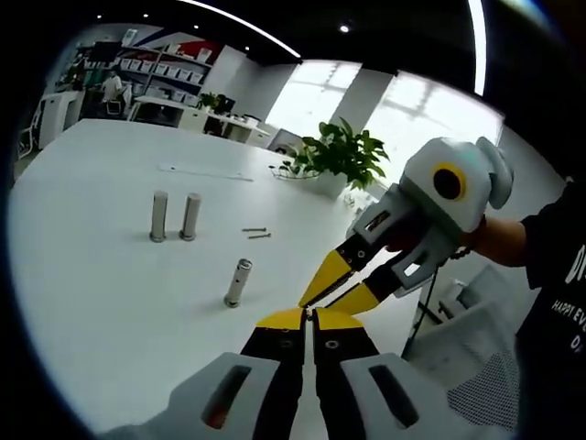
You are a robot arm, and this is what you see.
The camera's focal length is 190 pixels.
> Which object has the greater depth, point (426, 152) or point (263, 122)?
point (263, 122)
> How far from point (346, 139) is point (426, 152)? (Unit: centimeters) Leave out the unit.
79
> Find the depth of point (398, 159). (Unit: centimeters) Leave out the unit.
223
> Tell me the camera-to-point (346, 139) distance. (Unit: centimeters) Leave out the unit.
81
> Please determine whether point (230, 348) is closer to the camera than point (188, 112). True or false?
true
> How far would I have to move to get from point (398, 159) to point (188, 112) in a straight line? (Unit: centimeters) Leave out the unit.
297
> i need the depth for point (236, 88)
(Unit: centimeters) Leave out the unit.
423
